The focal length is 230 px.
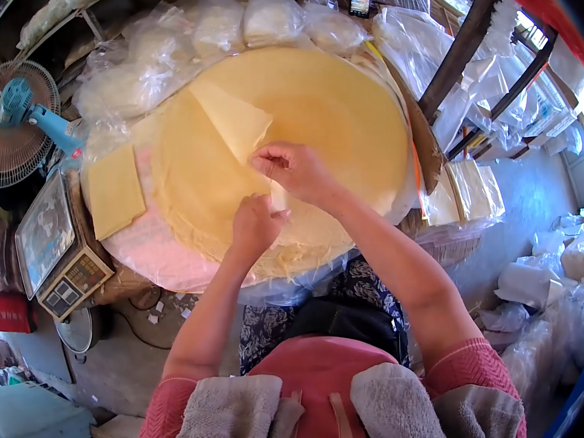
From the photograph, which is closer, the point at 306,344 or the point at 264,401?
the point at 264,401

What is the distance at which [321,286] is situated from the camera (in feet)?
1.75

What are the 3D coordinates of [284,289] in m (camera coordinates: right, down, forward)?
(-0.014, 0.139, 0.448)

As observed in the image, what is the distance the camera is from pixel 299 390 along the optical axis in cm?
23.4

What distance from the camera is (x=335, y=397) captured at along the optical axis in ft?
0.69

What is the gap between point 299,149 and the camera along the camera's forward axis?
28.3cm

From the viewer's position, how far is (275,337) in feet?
1.45

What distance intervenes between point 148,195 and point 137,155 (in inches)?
4.72

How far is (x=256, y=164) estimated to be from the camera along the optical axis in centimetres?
30.7

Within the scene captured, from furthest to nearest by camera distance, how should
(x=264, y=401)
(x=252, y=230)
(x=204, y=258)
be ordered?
(x=204, y=258), (x=252, y=230), (x=264, y=401)

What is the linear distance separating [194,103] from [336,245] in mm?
458

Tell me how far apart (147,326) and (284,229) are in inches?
34.29

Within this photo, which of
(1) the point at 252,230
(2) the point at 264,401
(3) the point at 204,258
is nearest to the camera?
(2) the point at 264,401

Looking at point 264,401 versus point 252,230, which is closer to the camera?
point 264,401

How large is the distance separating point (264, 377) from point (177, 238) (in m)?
0.31

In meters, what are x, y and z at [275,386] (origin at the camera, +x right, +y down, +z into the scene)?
(-0.014, 0.174, 0.196)

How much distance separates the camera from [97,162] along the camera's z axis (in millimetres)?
432

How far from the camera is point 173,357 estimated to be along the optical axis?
0.844ft

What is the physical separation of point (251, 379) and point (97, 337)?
3.186 feet

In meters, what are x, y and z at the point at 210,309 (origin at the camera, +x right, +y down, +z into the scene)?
(-0.110, 0.124, 0.289)

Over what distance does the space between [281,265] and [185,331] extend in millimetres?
207

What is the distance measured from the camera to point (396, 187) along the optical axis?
45.6 centimetres
